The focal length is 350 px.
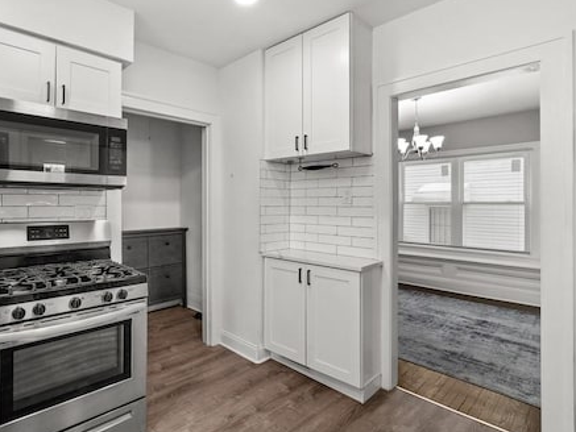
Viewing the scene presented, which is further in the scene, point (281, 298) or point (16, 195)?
point (281, 298)

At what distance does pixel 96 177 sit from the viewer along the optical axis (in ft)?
6.78

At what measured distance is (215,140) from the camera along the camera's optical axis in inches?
133

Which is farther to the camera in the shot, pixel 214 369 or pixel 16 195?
pixel 214 369

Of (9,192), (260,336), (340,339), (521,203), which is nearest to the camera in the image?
(9,192)

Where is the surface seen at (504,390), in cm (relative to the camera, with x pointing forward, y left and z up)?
(290, -156, -128)

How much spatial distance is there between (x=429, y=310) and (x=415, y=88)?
130 inches

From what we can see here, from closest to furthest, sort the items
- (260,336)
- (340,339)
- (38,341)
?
(38,341)
(340,339)
(260,336)

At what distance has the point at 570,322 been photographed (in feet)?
6.82

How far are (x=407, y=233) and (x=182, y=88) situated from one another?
467 cm

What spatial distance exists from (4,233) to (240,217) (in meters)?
1.83

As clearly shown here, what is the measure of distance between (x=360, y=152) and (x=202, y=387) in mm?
2113

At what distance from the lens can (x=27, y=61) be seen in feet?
6.07

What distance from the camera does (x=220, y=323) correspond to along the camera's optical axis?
11.3 feet

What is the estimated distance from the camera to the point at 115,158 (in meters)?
2.15

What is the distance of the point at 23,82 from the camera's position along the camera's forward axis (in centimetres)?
184

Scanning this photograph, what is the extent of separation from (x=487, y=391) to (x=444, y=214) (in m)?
3.57

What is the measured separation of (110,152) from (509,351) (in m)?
3.91

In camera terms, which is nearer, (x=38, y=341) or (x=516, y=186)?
(x=38, y=341)

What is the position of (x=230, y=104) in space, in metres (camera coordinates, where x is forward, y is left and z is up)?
(3.34, 0.58, 1.08)

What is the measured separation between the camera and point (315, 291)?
280cm

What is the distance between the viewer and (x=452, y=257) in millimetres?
5768

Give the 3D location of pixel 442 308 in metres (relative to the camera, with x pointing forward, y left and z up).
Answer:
(5.00, -1.97, -1.21)
